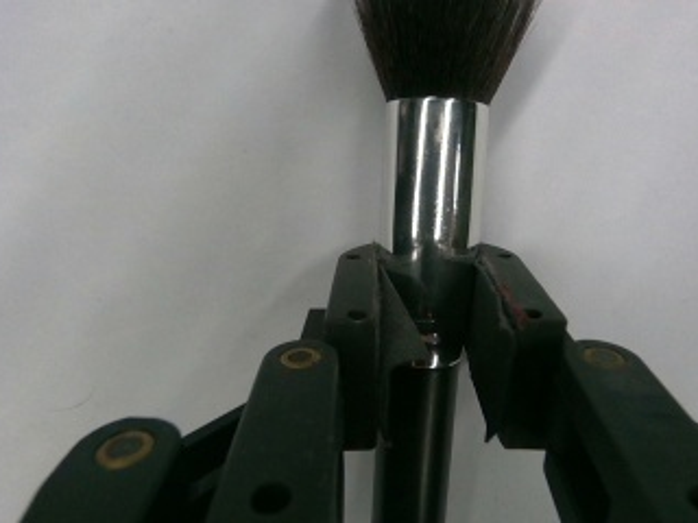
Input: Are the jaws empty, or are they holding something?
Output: The jaws are holding something.
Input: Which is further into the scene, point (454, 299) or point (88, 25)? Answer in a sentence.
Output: Of the two, point (454, 299) and point (88, 25), the farther is point (88, 25).
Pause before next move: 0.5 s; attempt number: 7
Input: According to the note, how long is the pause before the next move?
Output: 0.5 s
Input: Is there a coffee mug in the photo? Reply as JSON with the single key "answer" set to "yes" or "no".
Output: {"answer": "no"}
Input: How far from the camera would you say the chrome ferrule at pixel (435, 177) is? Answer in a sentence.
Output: In camera coordinates, the chrome ferrule at pixel (435, 177) has a depth of 8.1 centimetres.
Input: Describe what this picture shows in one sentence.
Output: A black mechanical gripper holds a brush with dark bristles and a shiny silver ferrule in front of a plain pale background.
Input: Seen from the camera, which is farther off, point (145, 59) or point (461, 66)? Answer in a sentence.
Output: Of point (145, 59) and point (461, 66), the more distant from the viewpoint is point (145, 59).
